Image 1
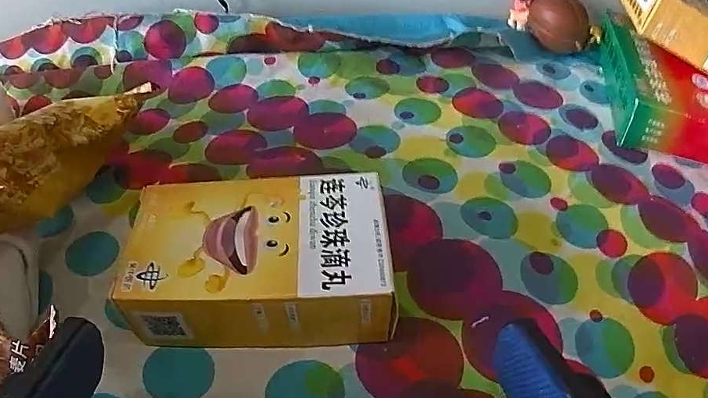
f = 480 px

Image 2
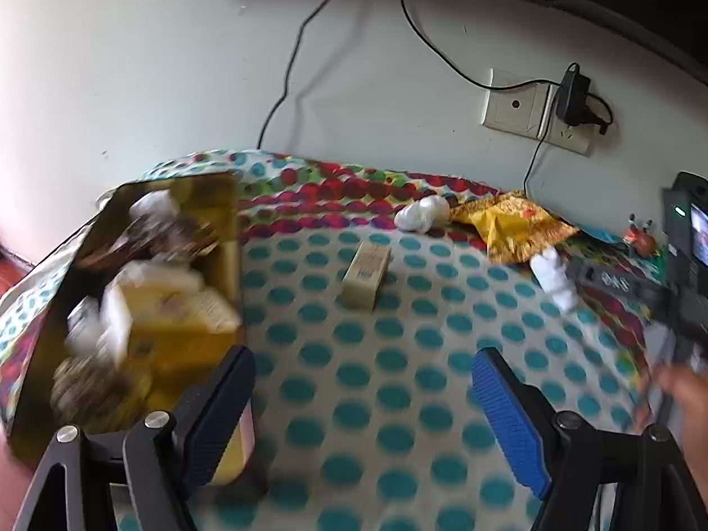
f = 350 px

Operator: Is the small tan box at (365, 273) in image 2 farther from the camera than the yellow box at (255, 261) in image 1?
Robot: yes
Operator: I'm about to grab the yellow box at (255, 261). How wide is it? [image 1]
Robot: 2 in
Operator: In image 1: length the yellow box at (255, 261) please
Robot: 3 in
